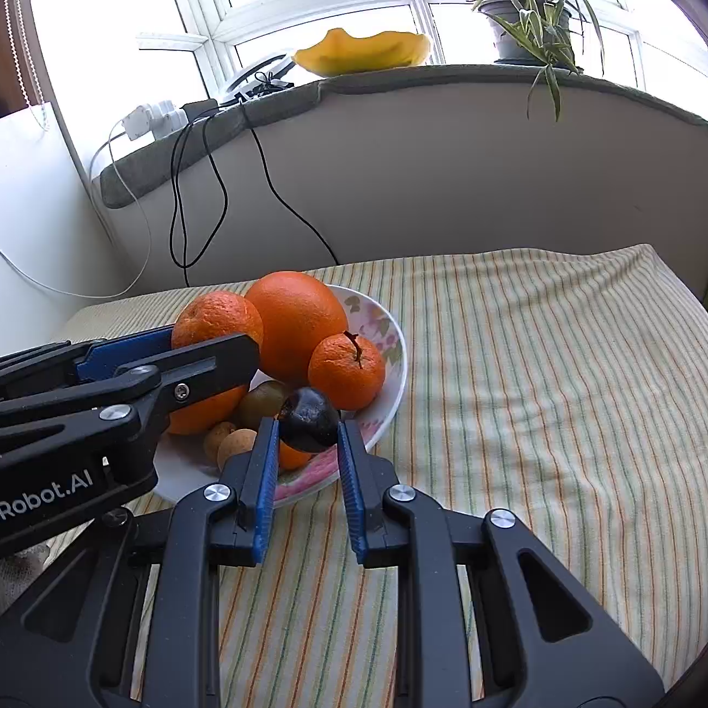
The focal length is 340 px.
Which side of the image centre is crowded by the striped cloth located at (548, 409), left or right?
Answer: Right.
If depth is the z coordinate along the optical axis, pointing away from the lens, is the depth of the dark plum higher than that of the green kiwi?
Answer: No.
